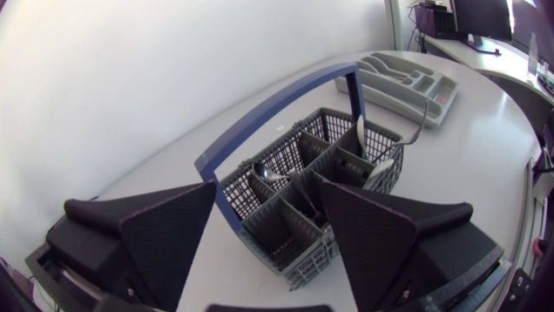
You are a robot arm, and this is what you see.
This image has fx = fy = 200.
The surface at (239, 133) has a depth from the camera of 14.6 cm.
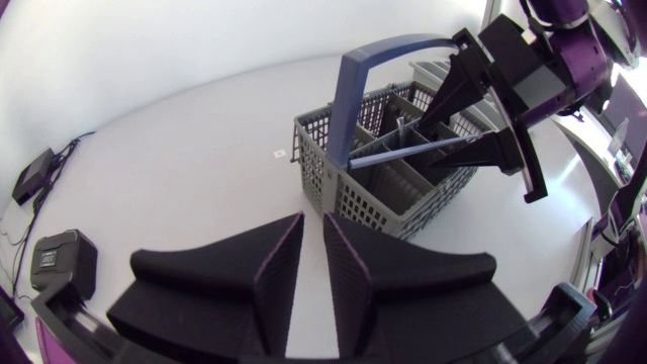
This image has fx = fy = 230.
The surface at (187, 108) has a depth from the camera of 48.4 cm.
